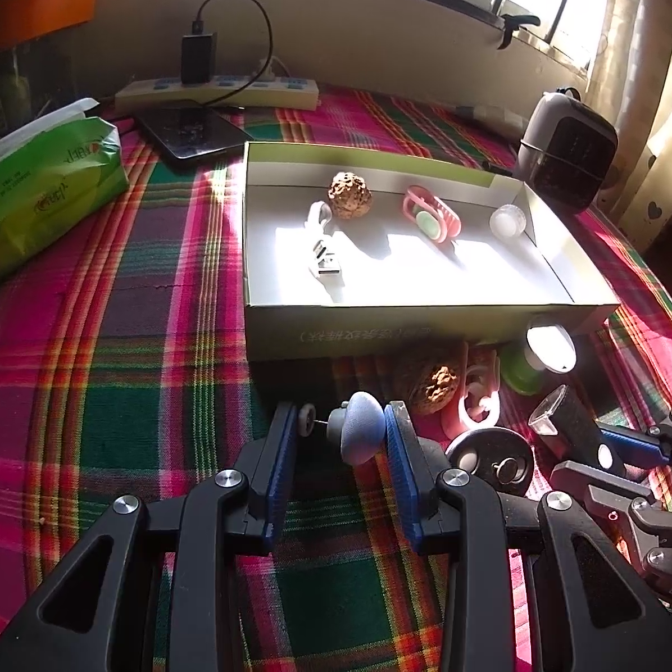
Q: The blue-grey knob: how wide in m? Just the number.
A: 0.020
Q: what is distance of the nut to the camera
I need it in m. Just the number.
A: 0.203
Q: What is the depth value of the cloth in m? Just the number.
A: 0.116
